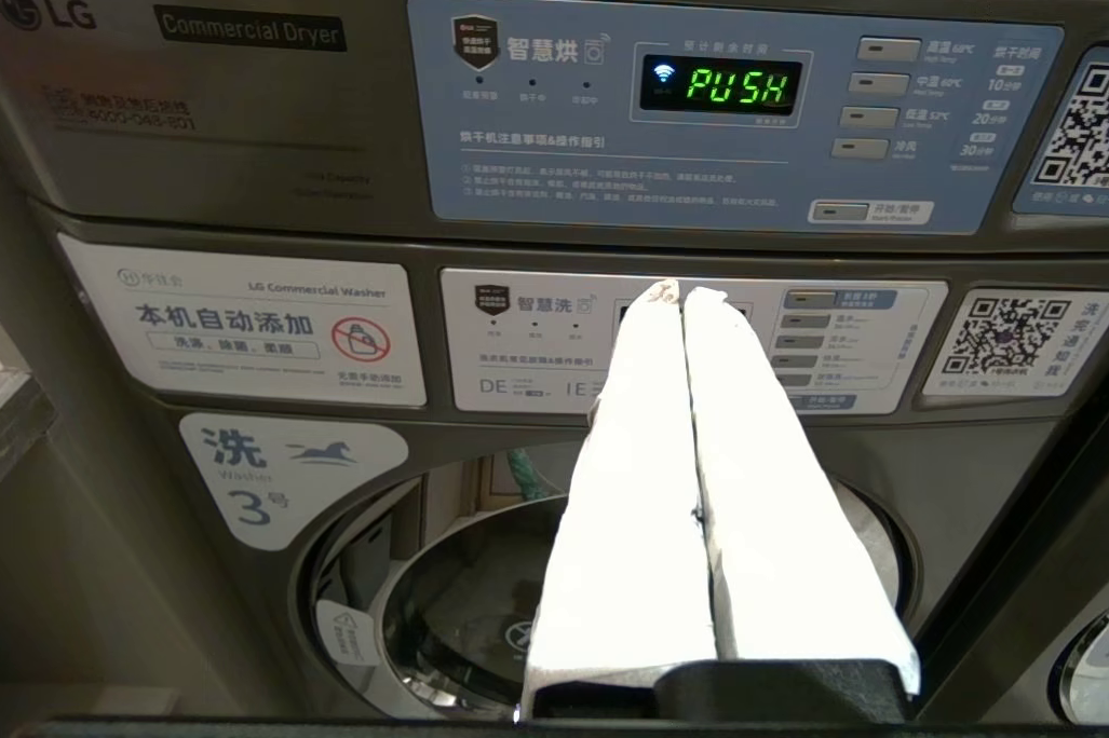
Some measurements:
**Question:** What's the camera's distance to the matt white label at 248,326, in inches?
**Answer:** About 16.0in from the camera.

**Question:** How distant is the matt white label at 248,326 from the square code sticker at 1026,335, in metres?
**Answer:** 0.461m

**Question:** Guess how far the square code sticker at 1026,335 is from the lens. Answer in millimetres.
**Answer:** About 438mm.

